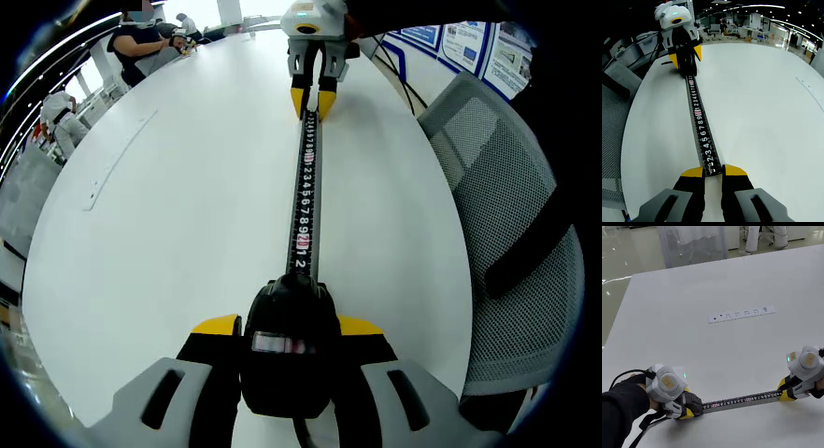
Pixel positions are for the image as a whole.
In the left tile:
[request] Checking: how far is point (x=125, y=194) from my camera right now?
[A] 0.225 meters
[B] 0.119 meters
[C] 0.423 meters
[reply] A
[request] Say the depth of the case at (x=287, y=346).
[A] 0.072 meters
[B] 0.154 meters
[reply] A
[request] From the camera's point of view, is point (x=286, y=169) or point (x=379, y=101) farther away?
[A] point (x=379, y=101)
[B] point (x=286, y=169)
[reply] A
